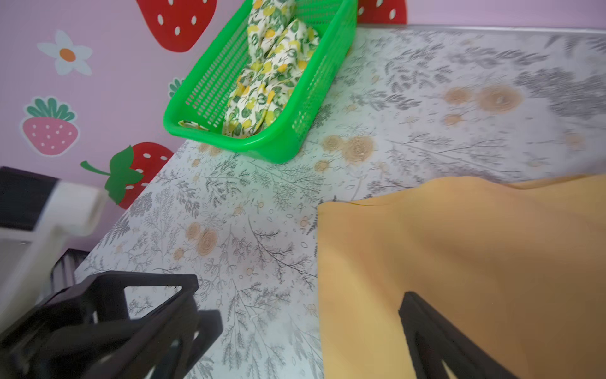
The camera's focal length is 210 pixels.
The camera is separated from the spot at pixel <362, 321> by 8.4 in.
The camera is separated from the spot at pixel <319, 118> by 14.2 in.
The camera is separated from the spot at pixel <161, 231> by 15.3 in.
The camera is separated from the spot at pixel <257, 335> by 9.7 in.
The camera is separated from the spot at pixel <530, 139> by 8.9 in.
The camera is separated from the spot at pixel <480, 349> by 2.5 in.
